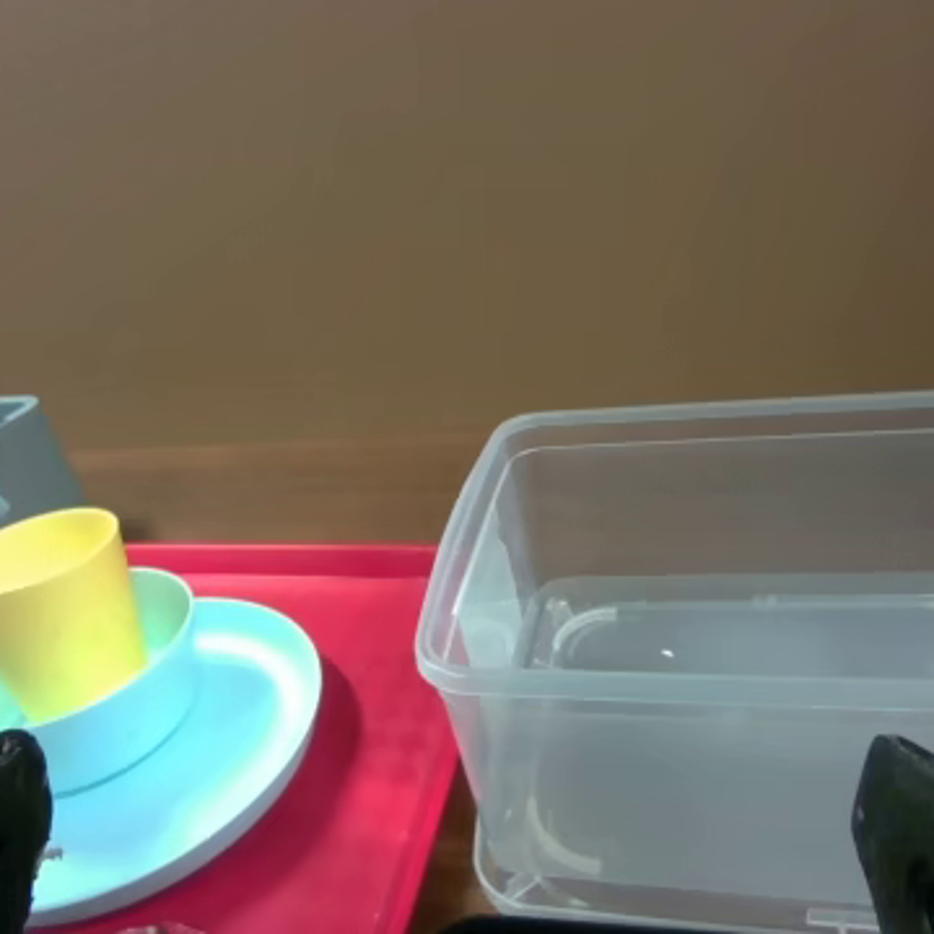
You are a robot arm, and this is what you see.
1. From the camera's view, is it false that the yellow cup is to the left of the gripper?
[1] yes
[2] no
2
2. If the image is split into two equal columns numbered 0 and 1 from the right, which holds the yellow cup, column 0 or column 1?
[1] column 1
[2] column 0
1
